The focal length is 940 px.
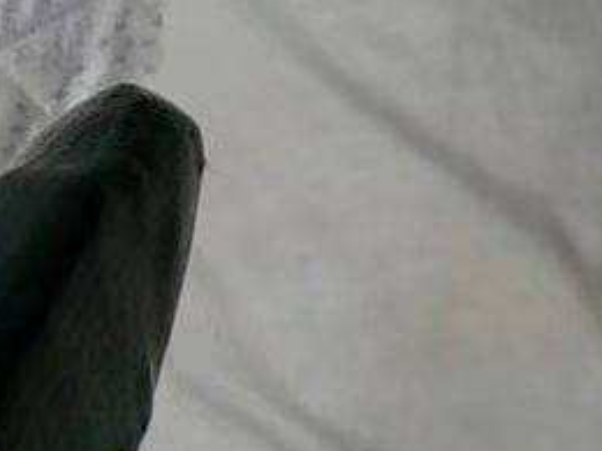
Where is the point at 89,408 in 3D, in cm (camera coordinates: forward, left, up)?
(7.6, 1.6, -1.3)

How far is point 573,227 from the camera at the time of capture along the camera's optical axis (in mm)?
283

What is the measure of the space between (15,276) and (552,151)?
254 mm

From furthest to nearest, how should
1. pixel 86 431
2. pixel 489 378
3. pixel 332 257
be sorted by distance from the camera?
pixel 332 257, pixel 489 378, pixel 86 431

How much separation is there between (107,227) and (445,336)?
21.0cm

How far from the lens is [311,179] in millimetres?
320

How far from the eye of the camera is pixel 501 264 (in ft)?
0.921

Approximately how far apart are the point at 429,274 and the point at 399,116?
62mm

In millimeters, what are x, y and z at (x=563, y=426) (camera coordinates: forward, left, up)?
(255, -72, -54)

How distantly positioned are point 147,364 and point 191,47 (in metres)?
0.330

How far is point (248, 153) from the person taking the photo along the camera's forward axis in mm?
340

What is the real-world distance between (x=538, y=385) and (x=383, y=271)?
0.193 feet

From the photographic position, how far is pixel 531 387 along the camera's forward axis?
26.2cm

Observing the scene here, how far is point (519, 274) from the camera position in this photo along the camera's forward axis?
278 mm

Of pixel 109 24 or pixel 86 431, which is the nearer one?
pixel 86 431

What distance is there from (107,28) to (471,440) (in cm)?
41.3

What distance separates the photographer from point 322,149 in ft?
1.065

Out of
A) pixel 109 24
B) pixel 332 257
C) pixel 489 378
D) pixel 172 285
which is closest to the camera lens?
pixel 172 285

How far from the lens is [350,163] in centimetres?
31.6

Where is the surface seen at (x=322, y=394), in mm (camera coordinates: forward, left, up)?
(281, -8, -48)

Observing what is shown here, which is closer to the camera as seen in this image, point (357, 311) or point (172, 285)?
point (172, 285)

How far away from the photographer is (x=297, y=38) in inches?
14.17

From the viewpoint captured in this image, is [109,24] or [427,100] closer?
[427,100]
